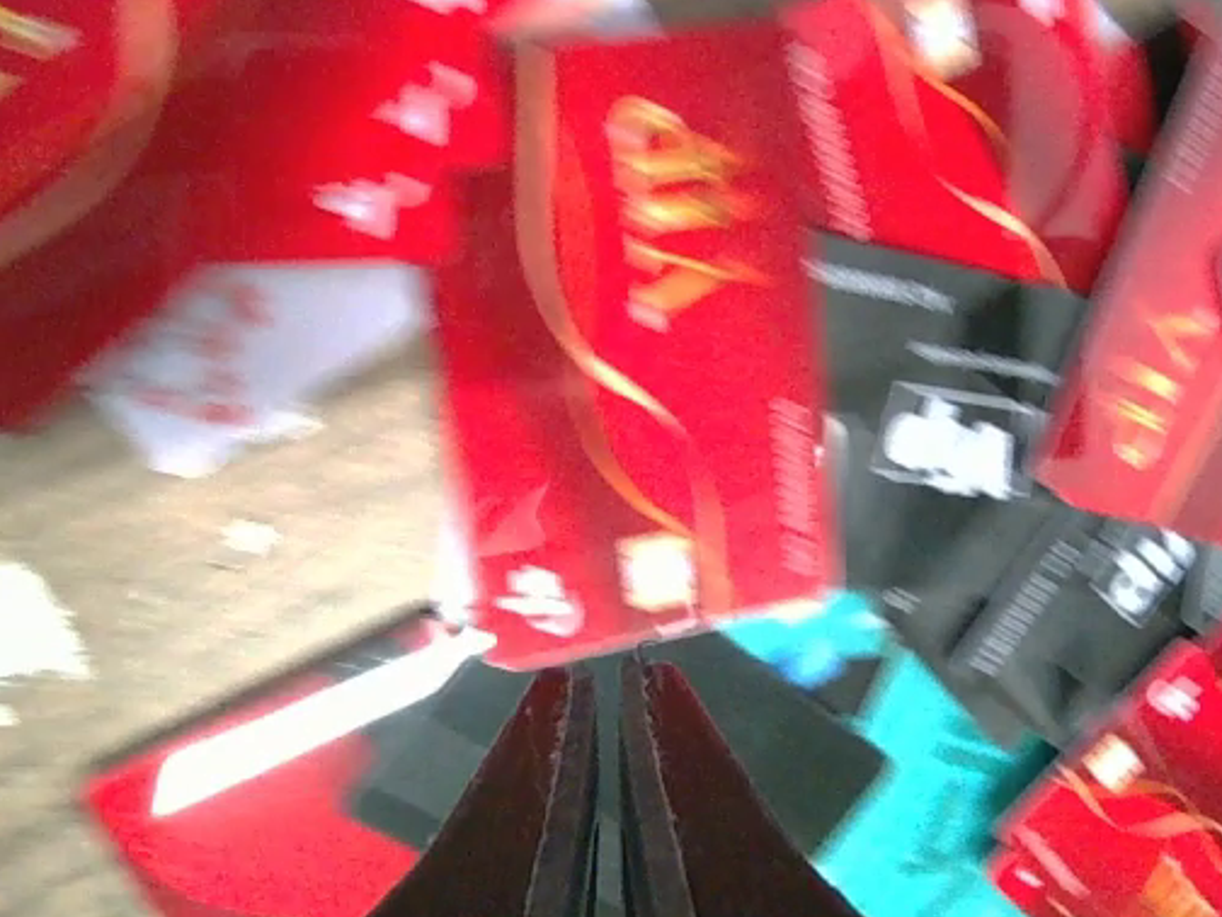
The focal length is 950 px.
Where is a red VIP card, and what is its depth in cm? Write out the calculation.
Location: (629, 331)
Endpoints: (603, 45), (659, 632)
Size in pixels = sqrt((659 - 603)^2 + (632 - 45)^2) = 590 px
True size: about 8.4 cm
Depth = focal length * true size / size in pixels = 950 * 8.4 / 590 = 13.5 cm
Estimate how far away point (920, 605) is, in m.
0.163
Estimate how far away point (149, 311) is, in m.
0.112
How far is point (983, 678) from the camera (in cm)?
16.9
